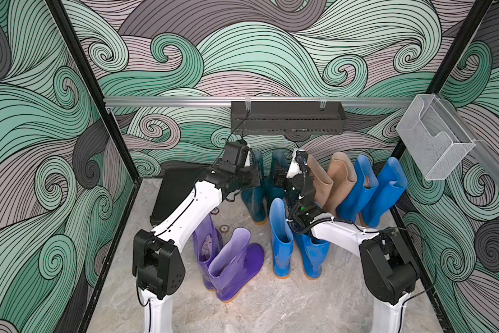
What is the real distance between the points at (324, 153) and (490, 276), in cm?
70.2
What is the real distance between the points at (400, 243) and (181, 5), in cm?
85.8
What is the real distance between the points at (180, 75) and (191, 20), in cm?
17.7
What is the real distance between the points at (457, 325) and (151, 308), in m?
0.945
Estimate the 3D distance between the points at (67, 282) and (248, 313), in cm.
58.0
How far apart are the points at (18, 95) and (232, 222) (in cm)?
74.4
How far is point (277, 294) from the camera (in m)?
0.883
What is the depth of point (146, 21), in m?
0.794
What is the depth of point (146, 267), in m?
0.533
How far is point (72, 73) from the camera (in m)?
0.842
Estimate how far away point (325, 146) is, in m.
1.161
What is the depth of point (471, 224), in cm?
80.4
